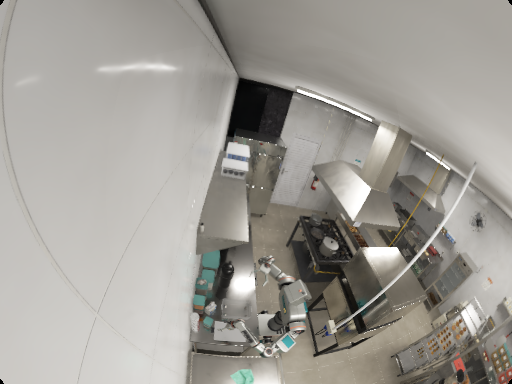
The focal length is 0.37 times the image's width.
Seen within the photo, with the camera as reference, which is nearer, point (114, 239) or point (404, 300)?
point (114, 239)

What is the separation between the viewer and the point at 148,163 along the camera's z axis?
29.6cm

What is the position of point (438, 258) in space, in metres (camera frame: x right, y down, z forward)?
(4.982, 1.815, 3.273)

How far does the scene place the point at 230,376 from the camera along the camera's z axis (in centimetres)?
114.6

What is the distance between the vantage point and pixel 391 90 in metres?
0.551

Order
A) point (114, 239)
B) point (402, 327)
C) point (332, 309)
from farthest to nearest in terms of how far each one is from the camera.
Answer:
point (402, 327)
point (332, 309)
point (114, 239)

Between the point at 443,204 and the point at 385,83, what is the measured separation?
18.873 feet

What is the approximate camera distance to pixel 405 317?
2.631 metres

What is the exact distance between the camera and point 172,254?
0.597 meters

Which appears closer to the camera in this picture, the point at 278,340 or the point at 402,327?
the point at 278,340

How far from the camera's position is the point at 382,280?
58.43 inches

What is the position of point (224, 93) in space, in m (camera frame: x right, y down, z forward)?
(-0.257, -0.804, 1.402)

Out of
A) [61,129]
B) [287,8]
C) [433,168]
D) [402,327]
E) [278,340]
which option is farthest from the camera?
[433,168]

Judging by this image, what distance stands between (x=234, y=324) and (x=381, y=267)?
1.601 meters

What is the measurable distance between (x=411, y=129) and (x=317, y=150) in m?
3.326

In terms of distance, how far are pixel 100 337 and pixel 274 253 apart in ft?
12.587

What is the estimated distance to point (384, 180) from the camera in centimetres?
212.6

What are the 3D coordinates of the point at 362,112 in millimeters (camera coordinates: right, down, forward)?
(1498, -1118, 2235)

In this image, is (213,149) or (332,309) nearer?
(213,149)

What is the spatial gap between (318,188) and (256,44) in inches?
196.14

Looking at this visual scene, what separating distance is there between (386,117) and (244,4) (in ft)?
6.207

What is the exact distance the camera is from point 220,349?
5.708 feet

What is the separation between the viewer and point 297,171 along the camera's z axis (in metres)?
4.919
